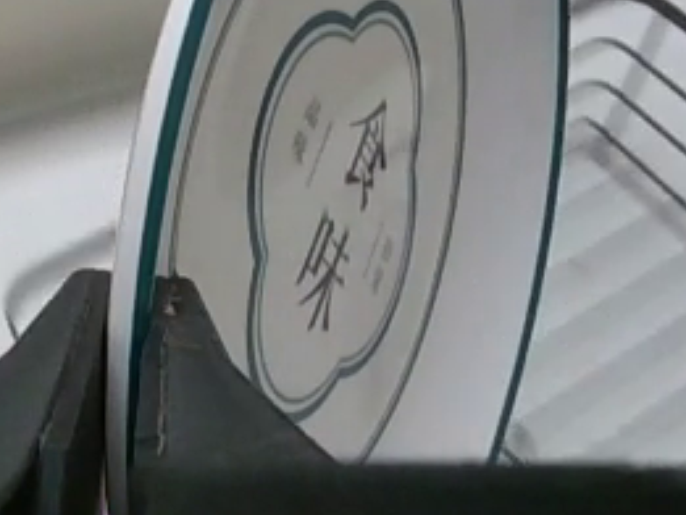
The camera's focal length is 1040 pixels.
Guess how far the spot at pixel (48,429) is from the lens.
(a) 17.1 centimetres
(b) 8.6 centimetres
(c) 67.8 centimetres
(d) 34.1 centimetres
(b) 8.6 centimetres
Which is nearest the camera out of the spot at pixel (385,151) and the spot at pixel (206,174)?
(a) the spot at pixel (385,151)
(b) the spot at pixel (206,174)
(b) the spot at pixel (206,174)
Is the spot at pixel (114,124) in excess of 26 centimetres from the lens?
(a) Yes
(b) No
(a) Yes
